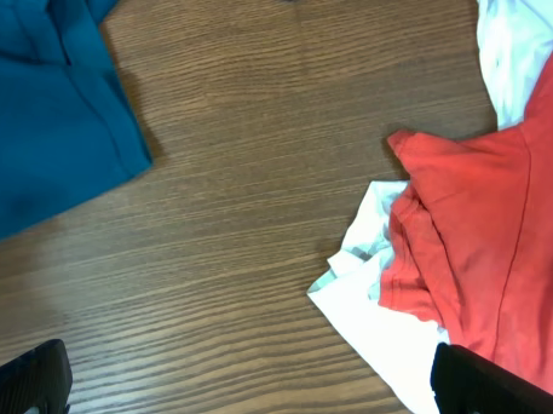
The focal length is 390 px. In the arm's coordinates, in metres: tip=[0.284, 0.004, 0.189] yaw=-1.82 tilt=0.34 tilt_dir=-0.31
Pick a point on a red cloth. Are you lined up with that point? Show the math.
Red cloth: at (517, 193)
Spot straight below the gripper: (254, 238)
Gap right in the image ~ 0.185 m
Gap up in the image ~ 0.036 m
Image right, in the arm's axes = (cos(yaw), sin(yaw)) = (cos(-1.82), sin(-1.82)) = (-0.247, -0.969)
Image up, in the arm's axes = (-sin(yaw), cos(yaw)) = (0.969, -0.247)
Move = gap right * image right + gap up * image up = 0.185 * (-0.247, -0.969) + 0.036 * (0.969, -0.247) = (-0.011, -0.188) m
New position = tip + move = (0.284, 0.004) + (-0.011, -0.188) = (0.273, -0.184) m
Distance to move = sqrt((-0.011)**2 + (-0.188)**2) = 0.188 m
Lined up (within 0.02 m)? 0.188 >= 0.02, so no
